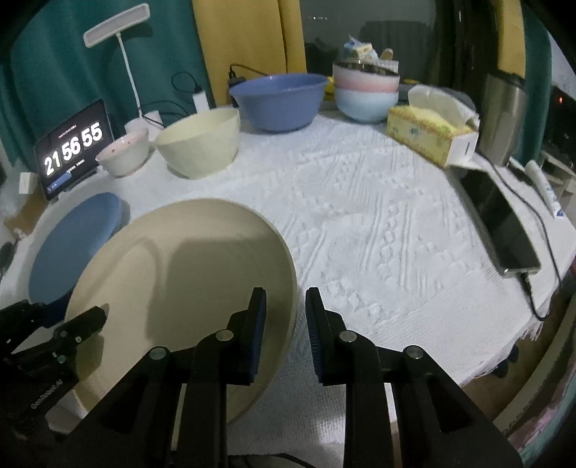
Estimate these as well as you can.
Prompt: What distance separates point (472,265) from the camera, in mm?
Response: I'd say 136mm.

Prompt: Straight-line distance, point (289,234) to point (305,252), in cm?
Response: About 2.4cm.

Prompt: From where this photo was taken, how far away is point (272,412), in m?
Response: 0.096m, roughly.

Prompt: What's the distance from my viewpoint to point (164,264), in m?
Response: Somewhere near 0.166m.

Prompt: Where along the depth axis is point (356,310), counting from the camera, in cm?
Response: It's about 13.5cm away.

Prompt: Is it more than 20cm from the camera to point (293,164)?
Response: Yes.

